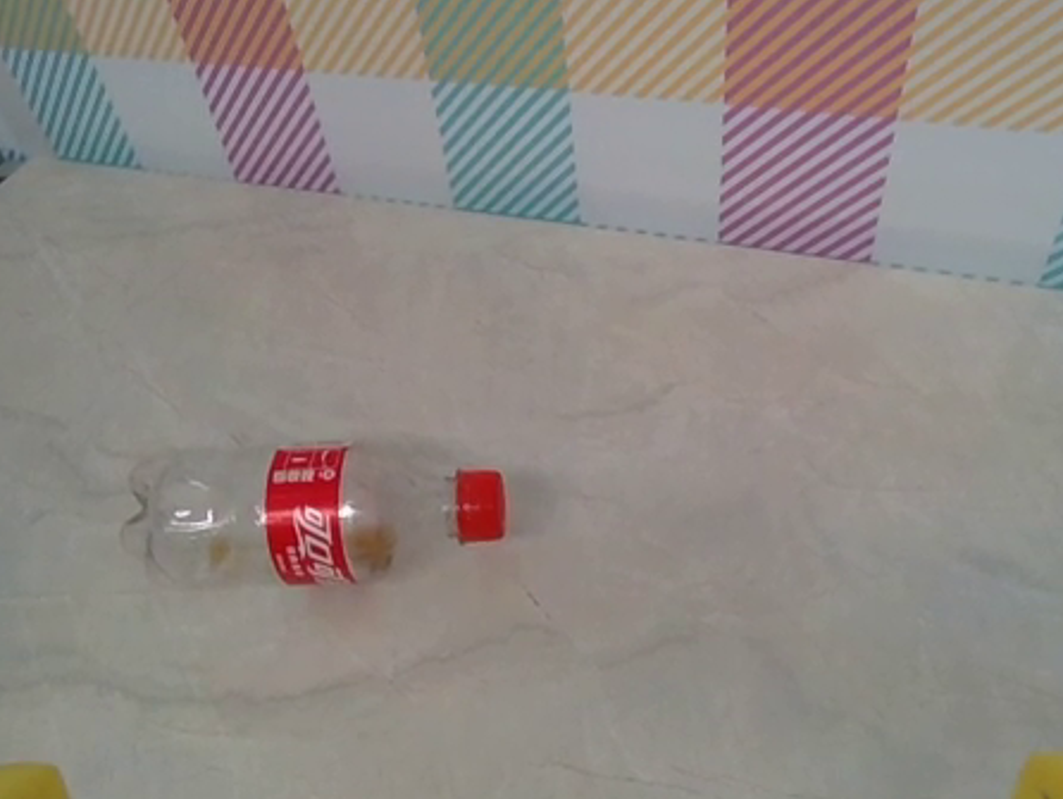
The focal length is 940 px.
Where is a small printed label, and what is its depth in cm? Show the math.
Position in the image: (303, 492)
Endpoints: (304, 447), (311, 582)
Size in the image = sqrt((311 - 304)**2 + (582 - 447)**2) = 135 px
Real size ~ 5.6 cm
Depth = focal length * real size / size in the image = 940 * 5.6 / 135 = 39.0 cm
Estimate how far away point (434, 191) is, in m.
0.610
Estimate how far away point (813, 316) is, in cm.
49.2
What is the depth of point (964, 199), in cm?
48.2
